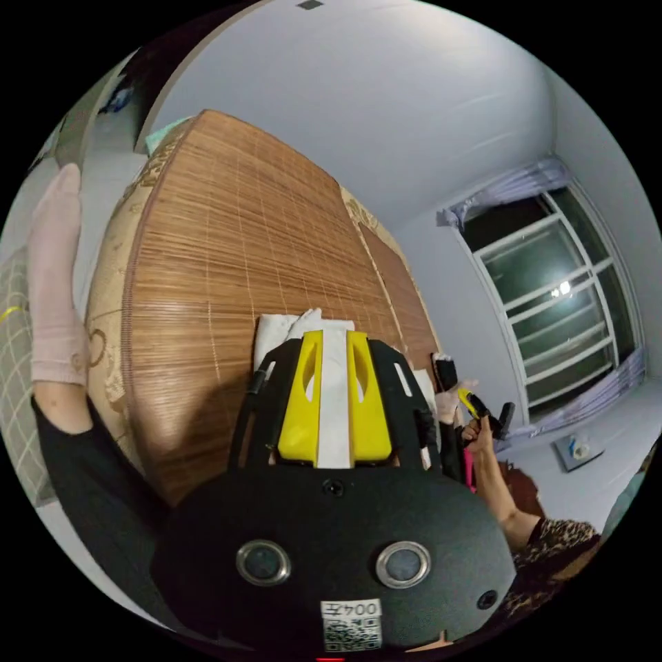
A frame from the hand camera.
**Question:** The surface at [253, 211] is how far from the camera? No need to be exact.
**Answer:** 35 centimeters

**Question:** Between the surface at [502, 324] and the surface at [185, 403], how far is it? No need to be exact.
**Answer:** 244 centimeters

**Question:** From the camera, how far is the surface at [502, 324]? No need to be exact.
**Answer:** 161 centimeters

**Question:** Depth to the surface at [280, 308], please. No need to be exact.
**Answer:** 33 centimeters

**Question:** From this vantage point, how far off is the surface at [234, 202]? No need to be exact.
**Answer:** 31 centimeters

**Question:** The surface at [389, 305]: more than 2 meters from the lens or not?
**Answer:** No

